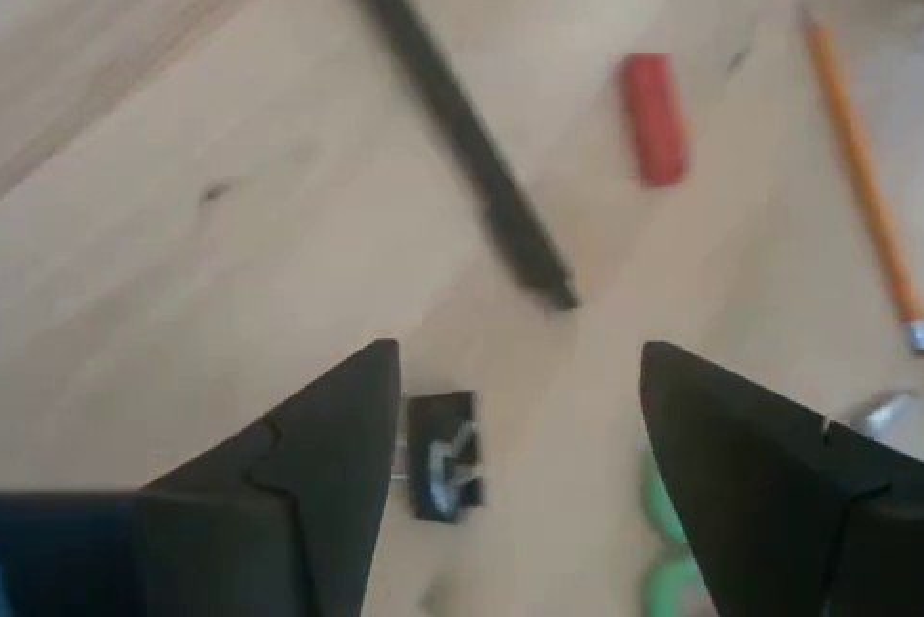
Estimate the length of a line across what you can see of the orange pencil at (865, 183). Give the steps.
Actual span ≈ 18.1 cm
Opposite edges: (811, 18), (923, 356)
Apparent span = √((923 - 811)² + (356 - 18)²) = 356 px
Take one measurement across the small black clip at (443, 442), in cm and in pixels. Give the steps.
Actual span ≈ 3.3 cm
Opposite edges: (443, 394), (443, 522)
Apparent span = 522 - 394 = 128 px
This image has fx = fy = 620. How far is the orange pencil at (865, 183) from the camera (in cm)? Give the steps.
Distance = focal length × actual span / apparent span = 620 × 18.1 / 356 = 31.5 cm
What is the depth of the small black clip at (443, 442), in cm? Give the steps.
Distance = focal length × actual span / apparent span = 620 × 3.3 / 128 = 16.0 cm
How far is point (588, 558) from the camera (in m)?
0.191
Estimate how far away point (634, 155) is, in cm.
22.3
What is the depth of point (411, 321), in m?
0.170
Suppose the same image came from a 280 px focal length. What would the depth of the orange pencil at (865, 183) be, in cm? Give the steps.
Distance = focal length × actual span / apparent span = 280 × 18.1 / 356 = 14.2 cm
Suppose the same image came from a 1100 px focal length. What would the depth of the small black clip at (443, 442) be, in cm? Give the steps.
Distance = focal length × actual span / apparent span = 1100 × 3.3 / 128 = 28.4 cm
